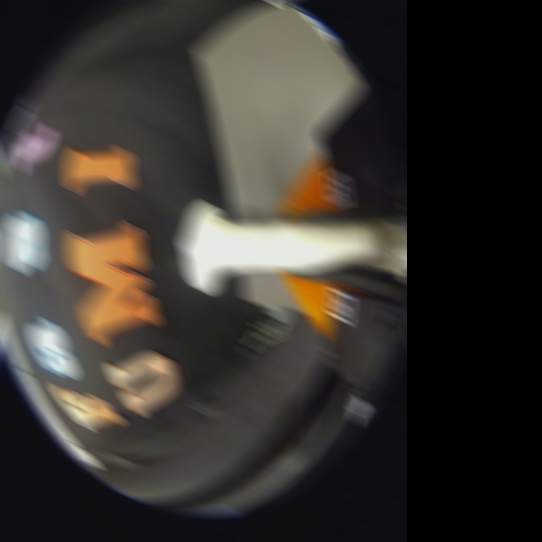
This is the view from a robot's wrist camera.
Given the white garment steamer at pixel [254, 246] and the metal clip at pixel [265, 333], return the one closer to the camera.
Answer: white garment steamer
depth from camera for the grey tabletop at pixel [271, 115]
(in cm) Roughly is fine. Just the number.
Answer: 17
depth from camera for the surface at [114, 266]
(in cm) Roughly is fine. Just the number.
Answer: 58
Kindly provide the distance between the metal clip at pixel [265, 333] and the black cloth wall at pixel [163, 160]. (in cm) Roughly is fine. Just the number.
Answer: 138
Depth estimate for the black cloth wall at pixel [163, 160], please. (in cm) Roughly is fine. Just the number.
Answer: 67
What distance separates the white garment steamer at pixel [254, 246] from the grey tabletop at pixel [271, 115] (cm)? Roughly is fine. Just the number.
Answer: 20
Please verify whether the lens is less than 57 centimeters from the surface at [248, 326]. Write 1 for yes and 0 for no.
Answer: 0
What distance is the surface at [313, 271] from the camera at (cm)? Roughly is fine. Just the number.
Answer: 9
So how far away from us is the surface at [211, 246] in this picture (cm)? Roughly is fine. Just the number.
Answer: 16
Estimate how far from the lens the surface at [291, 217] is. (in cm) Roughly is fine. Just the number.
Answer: 11
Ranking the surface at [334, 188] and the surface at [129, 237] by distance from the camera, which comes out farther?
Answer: surface at [129, 237]
